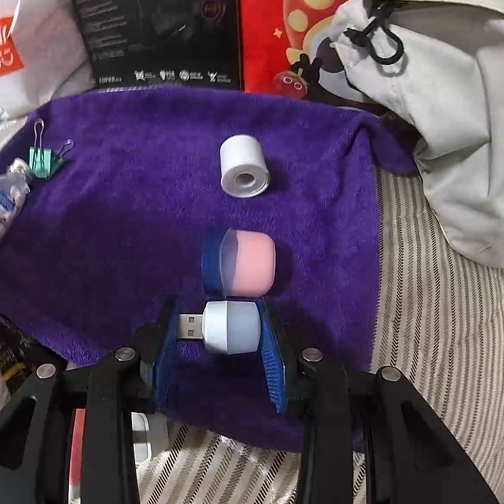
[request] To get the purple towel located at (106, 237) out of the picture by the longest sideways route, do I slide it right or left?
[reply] right
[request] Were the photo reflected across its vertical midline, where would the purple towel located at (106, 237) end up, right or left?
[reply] right
